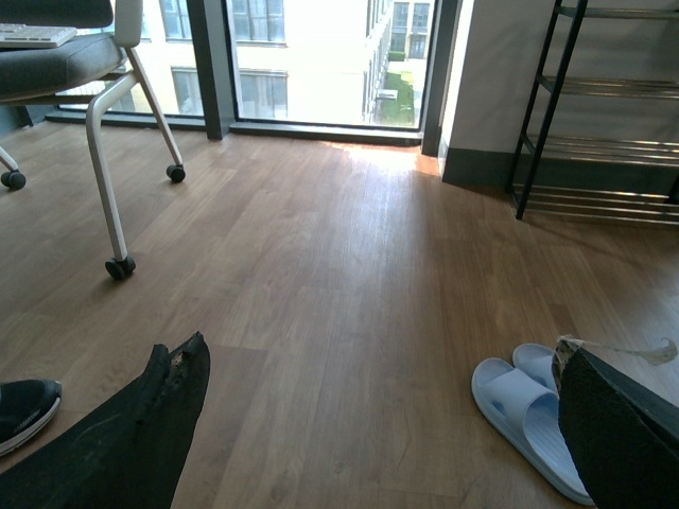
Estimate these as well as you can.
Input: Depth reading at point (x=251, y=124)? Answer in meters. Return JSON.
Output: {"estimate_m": 1.74}
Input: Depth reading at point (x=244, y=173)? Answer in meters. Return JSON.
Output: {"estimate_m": 1.42}
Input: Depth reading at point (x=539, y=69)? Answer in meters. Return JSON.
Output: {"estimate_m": 1.13}
